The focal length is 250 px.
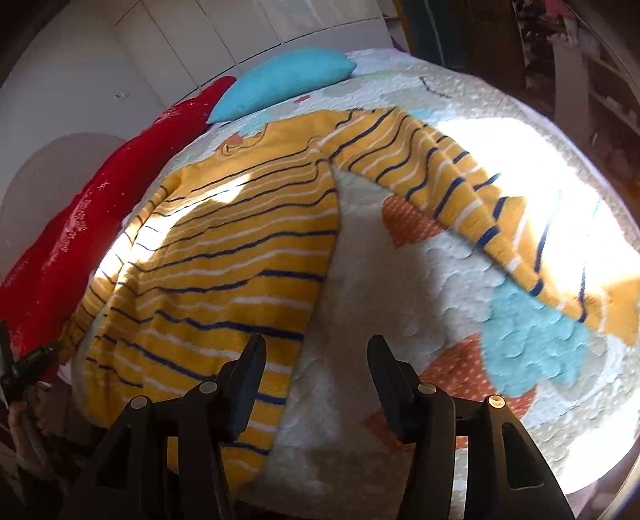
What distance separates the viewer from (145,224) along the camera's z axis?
383 millimetres

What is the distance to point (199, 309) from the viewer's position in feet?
0.681

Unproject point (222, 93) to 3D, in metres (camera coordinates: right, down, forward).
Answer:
(-0.452, -0.888, 0.886)

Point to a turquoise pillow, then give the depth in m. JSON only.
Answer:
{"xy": [280, 80], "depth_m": 0.481}

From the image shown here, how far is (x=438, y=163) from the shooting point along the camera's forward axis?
0.563 ft

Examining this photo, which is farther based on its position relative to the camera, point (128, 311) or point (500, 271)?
point (128, 311)

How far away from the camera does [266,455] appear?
0.442 ft

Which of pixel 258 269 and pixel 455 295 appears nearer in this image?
pixel 455 295

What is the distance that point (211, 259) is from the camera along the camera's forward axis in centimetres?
24.3

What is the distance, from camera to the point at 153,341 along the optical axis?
0.206 metres

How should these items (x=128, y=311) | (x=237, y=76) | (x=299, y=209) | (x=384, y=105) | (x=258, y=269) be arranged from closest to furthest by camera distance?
1. (x=258, y=269)
2. (x=299, y=209)
3. (x=128, y=311)
4. (x=384, y=105)
5. (x=237, y=76)

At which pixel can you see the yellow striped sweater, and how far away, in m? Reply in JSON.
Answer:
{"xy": [224, 248], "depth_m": 0.243}

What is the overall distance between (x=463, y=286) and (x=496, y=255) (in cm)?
3.2

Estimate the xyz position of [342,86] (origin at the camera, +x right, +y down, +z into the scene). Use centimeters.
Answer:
(5.9, -42.6, 43.0)

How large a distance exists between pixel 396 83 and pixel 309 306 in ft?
1.534

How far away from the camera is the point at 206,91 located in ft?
2.788

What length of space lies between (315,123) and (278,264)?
264mm

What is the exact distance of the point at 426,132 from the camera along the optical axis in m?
0.197

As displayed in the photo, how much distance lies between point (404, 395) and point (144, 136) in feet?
3.203
